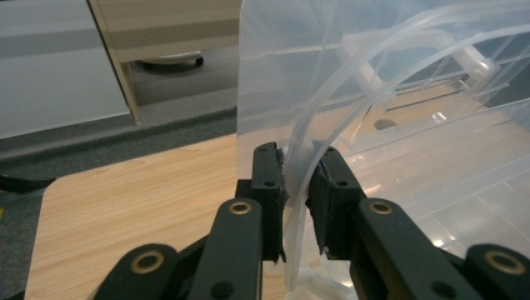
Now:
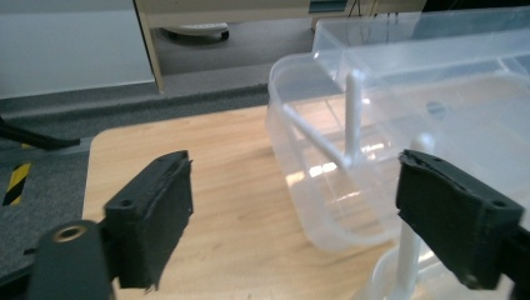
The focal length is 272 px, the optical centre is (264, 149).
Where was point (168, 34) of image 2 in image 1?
[143, 65]
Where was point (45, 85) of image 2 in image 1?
[17, 127]
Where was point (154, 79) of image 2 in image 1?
[129, 111]
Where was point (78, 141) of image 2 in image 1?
[53, 181]
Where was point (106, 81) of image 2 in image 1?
[81, 117]
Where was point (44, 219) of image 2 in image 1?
[17, 266]
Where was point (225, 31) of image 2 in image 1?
[199, 58]
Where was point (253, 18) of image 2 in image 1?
[222, 44]
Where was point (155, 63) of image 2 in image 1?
[129, 95]
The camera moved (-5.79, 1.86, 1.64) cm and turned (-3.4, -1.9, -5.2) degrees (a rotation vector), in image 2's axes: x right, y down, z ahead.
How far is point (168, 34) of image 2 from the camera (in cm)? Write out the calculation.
Same point in image 1: (143, 65)
Lens distortion: small
Without the rotation = (143, 65) rotated by (3.4, 1.9, 5.2) degrees = (160, 38)
Parallax in x = 160 − 168 = -8 px, too small to triangulate
Depth ≈ 178.4 cm
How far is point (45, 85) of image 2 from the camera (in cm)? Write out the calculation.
Same point in image 1: (17, 127)
Lens distortion: small
Without the rotation = (17, 127) rotated by (3.4, 1.9, 5.2) degrees = (35, 90)
Parallax in x = 35 − 45 = -10 px
Pixels from centre = 35 − 264 = -229 px
Depth = (focal length × move right − pixels from centre × move ahead) ÷ parallax = (272 × (-5.79) − (-229) × 1.64) ÷ (-10) = (-1574.88 − (-375.56)) ÷ (-10) = -1199.32 ÷ (-10) = 119.9 cm
